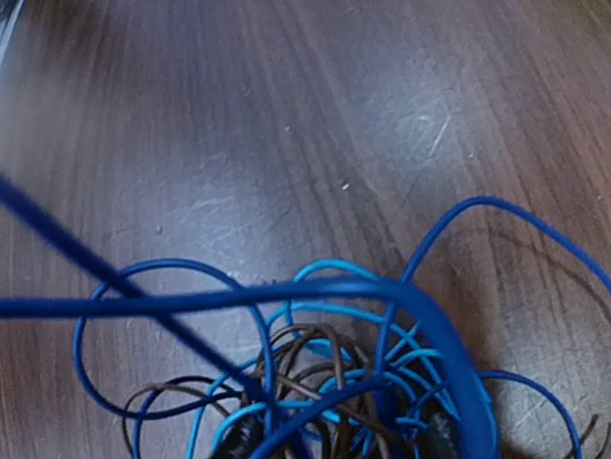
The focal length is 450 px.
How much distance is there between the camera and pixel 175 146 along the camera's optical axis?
7.49 inches

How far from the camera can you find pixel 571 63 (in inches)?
5.44

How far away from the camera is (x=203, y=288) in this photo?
16.3 centimetres

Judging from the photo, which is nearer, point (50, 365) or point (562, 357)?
point (562, 357)

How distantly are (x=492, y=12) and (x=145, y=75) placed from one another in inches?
6.65

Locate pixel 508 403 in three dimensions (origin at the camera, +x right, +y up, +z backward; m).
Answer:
(0.058, -0.052, -0.116)

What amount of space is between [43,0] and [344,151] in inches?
12.82

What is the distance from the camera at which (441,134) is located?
14.9 cm

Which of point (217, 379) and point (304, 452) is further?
point (217, 379)

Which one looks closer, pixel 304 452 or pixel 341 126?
pixel 304 452

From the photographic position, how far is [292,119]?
0.172 metres

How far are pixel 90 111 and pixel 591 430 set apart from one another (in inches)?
10.32

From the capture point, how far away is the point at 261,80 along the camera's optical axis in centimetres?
18.4

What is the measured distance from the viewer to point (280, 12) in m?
0.195

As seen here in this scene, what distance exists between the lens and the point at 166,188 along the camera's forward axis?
7.27 inches

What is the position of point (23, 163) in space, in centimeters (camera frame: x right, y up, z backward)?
(-17.0, 3.6, -23.5)

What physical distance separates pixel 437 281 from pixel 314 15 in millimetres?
128

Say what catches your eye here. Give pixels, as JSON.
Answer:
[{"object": "thick blue cable", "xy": [173, 303]}, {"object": "wires", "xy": [346, 392]}]
